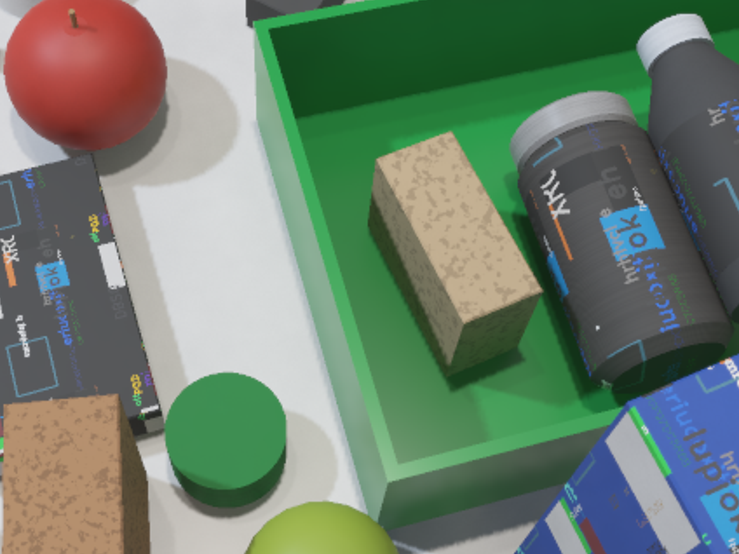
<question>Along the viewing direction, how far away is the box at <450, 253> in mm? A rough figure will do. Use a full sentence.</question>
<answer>From the look of it, the box at <450, 253> is 475 mm from the camera.</answer>
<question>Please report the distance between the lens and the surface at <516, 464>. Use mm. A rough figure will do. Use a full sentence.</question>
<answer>The range from the camera to the surface at <516, 464> is 449 mm.</answer>
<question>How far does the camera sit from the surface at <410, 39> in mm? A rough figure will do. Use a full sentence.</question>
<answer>The depth at the surface at <410, 39> is 534 mm.</answer>
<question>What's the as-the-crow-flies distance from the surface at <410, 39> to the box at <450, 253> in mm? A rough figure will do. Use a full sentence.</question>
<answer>The Euclidean distance from the surface at <410, 39> to the box at <450, 253> measures 113 mm.</answer>
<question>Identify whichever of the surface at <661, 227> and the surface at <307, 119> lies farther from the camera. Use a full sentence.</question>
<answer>Checking the surface at <661, 227> against the surface at <307, 119>, the farther from the camera turns out to be the surface at <307, 119>.</answer>
